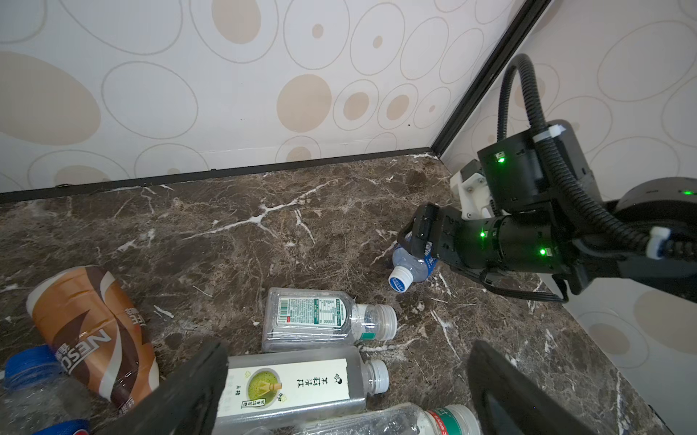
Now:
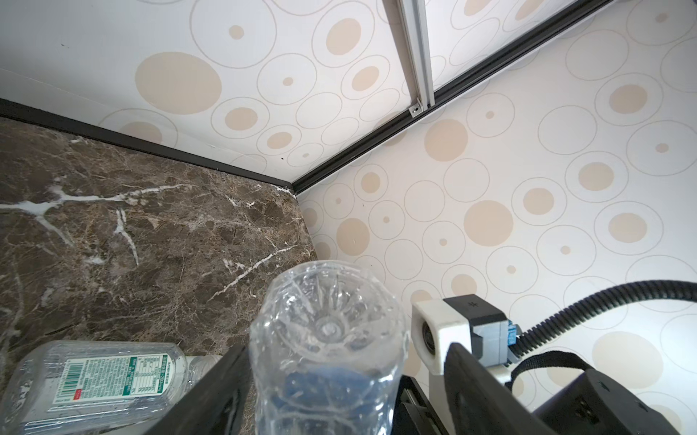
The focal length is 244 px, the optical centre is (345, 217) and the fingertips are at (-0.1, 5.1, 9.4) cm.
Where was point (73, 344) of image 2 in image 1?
[282, 289]
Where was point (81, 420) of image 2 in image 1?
[298, 338]
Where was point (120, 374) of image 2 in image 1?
[310, 309]
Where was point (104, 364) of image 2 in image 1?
[299, 302]
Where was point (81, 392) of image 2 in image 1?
[290, 318]
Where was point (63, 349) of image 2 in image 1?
[276, 291]
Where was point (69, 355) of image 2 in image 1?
[279, 295]
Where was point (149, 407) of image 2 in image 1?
[335, 335]
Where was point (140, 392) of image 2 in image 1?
[325, 323]
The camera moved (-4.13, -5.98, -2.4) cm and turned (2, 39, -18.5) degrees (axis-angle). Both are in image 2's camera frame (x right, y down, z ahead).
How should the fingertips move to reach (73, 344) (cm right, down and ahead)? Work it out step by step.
Same point in image 1: (282, 289)
Lens distortion: small
Without the rotation = (282, 289) rotated by (-2, -39, 18.5) degrees = (-31, 271)
Shift in x = -31 - 73 = -104 px
Pixels from centre = -31 - 345 = -376 px
Depth = (focal length * move right - pixels from centre * move ahead) / shift = (244 * (-4.13) - (-376) * (-2.4)) / (-104) = (-1007.72 - 902.4) / (-104) = -1910.12 / (-104) = 18.4 cm
Right of the camera: about -20.7 cm
Down from the camera: about 9.0 cm
From the fingertips = (right, down, depth) - fingertips = (-20.7, 9.0, 18.4) - (-0.1, 5.1, 9.4) = (-20.6, 3.9, 9.0) cm
Between the fingers? no
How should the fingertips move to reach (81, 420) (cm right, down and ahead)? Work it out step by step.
Same point in image 1: (298, 338)
Lens distortion: small
Without the rotation = (298, 338) rotated by (-2, -39, 18.5) degrees = (-27, 357)
Shift in x = -27 - 81 = -108 px
Pixels from centre = -27 - 345 = -372 px
Depth = (focal length * move right - pixels from centre * move ahead) / shift = (244 * (-4.13) - (-372) * (-2.4)) / (-108) = (-1007.72 - 892.8) / (-108) = -1900.52 / (-108) = 17.6 cm
Right of the camera: about -19.2 cm
Down from the camera: about 13.8 cm
From the fingertips = (right, down, depth) - fingertips = (-19.2, 13.8, 17.6) - (-0.1, 5.1, 9.4) = (-19.1, 8.7, 8.2) cm
Between the fingers? no
